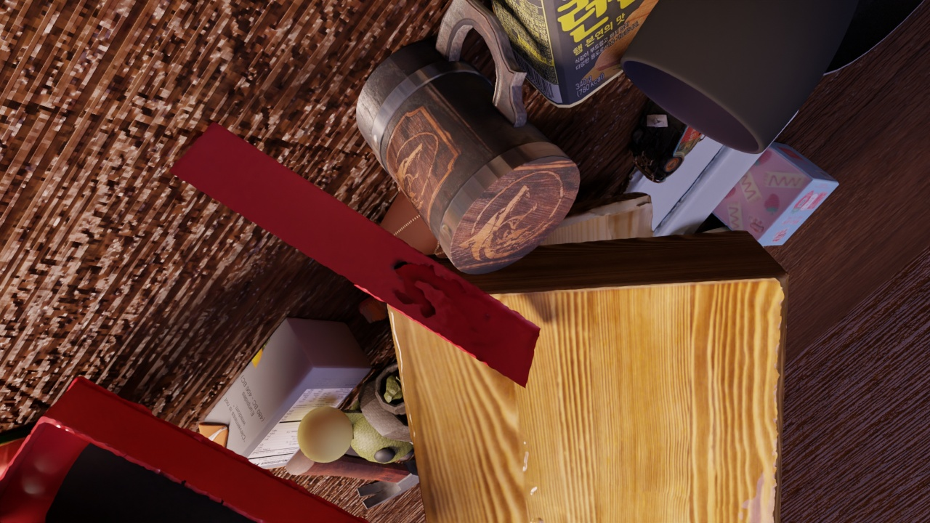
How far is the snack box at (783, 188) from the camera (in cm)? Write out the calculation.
Edges: (797, 151), (730, 229)
Real size ≈ 11.6 cm
Size in the image = sqrt((797 - 730)^2 + (229 - 151)^2) = 103 px
Focal length ≈ 670 px
Depth = focal length * real size / size in the image = 670 * 11.6 / 103 = 75.5 cm
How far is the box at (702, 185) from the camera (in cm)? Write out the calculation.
Edges: (652, 208), (761, 153)
Real size ≈ 12.2 cm
Size in the image = sqrt((761 - 652)^2 + (208 - 153)^2) = 122 px
Depth = focal length * real size / size in the image = 670 * 12.2 / 122 = 67.0 cm
